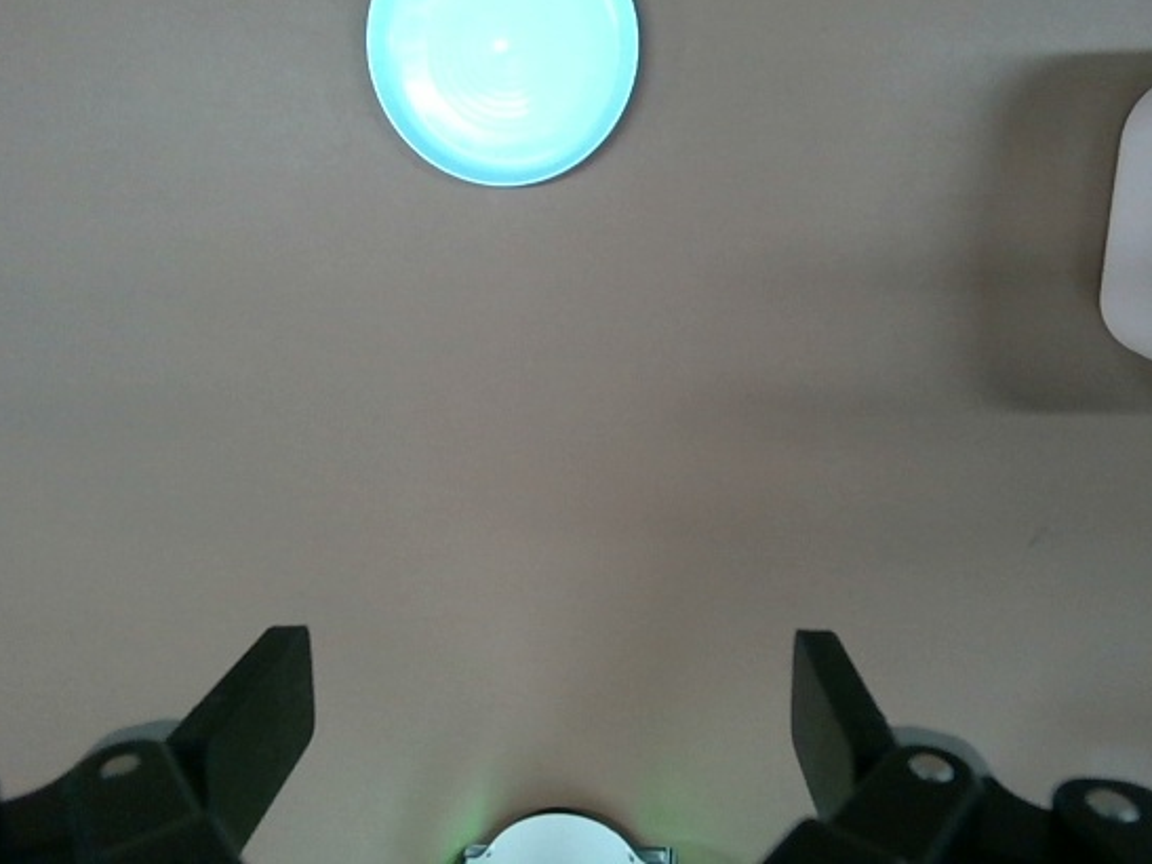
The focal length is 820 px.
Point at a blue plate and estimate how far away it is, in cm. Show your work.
Pixel: (500, 22)
Opposite edges: (367, 41), (637, 41)
Size in the image = 637 − 367 = 270 px
True size ≈ 18.2 cm
Depth = focal length × true size ÷ size in the image = 820 × 18.2 ÷ 270 = 55.3 cm
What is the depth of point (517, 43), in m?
0.56
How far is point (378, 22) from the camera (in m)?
0.55
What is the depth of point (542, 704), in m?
0.69
